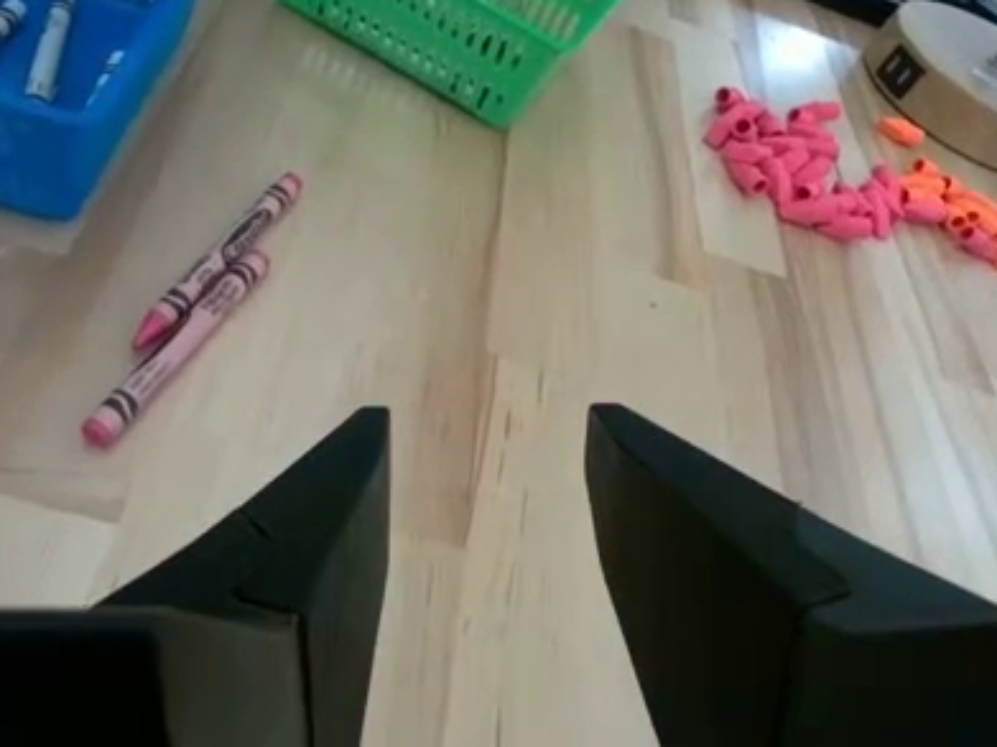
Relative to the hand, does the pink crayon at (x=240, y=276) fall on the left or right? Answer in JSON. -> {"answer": "left"}
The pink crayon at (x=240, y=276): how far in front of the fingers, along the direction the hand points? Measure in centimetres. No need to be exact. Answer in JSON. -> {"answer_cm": 15}
